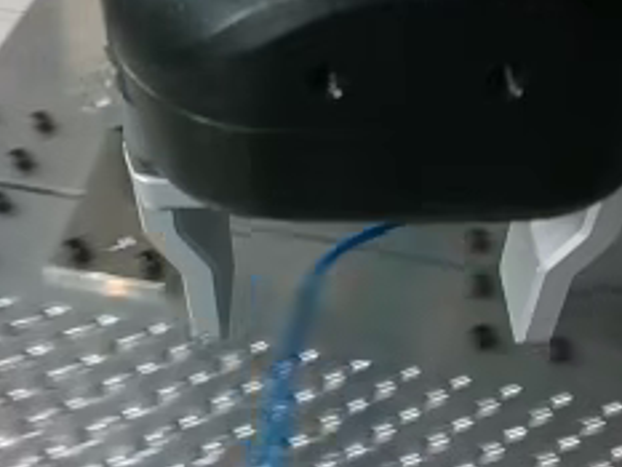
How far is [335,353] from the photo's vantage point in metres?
0.317

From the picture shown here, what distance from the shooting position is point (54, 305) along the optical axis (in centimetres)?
31.7

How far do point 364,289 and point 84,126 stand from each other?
16.4 centimetres

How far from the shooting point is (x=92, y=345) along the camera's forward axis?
305mm

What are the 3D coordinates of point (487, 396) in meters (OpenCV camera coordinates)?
(0.068, 0.063, 0.310)

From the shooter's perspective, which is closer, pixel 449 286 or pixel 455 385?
pixel 455 385

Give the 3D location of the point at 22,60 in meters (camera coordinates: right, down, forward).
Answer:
(-0.151, -0.091, 0.434)

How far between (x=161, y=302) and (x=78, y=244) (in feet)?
0.140

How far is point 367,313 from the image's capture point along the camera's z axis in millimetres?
334

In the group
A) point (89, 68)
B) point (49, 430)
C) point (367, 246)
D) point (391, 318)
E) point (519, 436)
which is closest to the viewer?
point (49, 430)

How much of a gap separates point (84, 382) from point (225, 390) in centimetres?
5.1

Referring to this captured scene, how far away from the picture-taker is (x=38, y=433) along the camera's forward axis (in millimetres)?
275

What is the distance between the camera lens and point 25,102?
1.338 feet

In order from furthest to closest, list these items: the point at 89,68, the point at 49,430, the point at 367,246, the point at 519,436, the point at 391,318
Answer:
1. the point at 89,68
2. the point at 367,246
3. the point at 391,318
4. the point at 519,436
5. the point at 49,430

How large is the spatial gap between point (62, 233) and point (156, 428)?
0.337 feet

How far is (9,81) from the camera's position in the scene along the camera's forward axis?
16.51 inches

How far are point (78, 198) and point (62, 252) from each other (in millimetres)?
38

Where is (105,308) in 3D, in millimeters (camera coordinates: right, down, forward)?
(-81, 30, 319)

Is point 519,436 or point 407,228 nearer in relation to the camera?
point 519,436

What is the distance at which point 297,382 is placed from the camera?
0.304 m

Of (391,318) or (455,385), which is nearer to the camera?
(455,385)

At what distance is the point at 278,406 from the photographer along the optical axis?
0.288 meters

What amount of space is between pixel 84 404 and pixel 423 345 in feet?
0.436
